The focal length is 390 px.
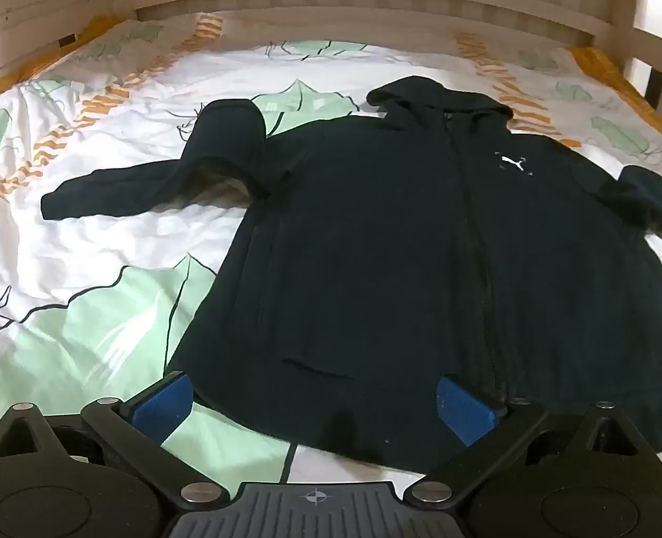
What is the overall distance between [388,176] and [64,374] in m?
0.344

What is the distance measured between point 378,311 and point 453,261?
0.083 meters

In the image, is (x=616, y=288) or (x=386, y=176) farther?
(x=386, y=176)

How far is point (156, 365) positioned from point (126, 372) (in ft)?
0.073

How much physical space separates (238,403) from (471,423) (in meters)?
0.135

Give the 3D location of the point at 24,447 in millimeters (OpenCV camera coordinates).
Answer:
(-74, 42, 65)

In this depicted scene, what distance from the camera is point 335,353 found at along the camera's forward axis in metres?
0.232

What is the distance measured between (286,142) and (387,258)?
237 mm

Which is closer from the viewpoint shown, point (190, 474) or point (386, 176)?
point (190, 474)

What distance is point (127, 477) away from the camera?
57 millimetres

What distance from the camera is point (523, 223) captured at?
1.131ft

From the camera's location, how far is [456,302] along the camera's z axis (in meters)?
0.266

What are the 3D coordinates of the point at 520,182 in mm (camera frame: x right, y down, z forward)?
(219, -101, 407)

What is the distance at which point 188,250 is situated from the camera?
0.317 metres

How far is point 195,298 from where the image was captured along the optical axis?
0.897 ft

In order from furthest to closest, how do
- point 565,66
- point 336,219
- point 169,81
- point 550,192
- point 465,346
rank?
point 565,66 → point 169,81 → point 550,192 → point 336,219 → point 465,346

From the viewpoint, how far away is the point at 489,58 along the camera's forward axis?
87.3 cm

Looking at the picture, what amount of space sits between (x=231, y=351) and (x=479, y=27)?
1263mm

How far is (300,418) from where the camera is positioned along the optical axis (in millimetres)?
201

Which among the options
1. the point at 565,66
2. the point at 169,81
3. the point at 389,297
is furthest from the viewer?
the point at 565,66

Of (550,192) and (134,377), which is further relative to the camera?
(550,192)

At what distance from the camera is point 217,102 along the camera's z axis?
396mm

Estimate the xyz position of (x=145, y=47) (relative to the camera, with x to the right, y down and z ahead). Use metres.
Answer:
(-0.512, -0.636, 0.884)
